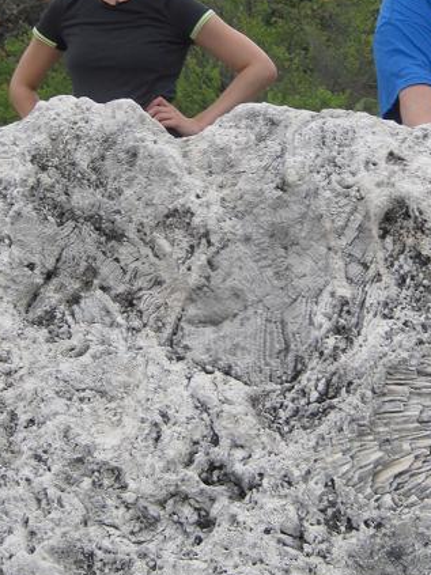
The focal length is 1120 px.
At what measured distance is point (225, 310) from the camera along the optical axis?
2.68 metres

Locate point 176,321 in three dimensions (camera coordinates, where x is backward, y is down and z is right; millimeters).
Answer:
(-2706, 81, -93)

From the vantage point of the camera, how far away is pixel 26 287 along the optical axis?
2.78 metres

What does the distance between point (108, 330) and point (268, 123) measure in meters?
0.65

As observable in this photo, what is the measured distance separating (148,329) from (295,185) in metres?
0.49

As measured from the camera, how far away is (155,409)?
260cm

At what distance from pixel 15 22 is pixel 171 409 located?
10.2 metres

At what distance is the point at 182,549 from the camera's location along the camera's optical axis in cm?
247

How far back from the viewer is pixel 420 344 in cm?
246

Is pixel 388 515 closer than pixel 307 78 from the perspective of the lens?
Yes

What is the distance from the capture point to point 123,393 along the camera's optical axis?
2657 mm

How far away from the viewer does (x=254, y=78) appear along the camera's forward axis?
368cm

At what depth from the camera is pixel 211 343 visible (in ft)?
8.75

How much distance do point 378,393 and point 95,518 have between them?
68cm

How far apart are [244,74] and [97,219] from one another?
111cm

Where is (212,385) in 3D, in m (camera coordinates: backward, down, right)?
(-2.59, 0.22, -0.01)

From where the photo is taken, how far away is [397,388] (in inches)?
96.7

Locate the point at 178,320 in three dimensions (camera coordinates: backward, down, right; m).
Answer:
(-2.71, 0.08, -0.09)

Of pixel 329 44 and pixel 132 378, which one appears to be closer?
pixel 132 378

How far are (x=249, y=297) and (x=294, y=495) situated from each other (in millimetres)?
495
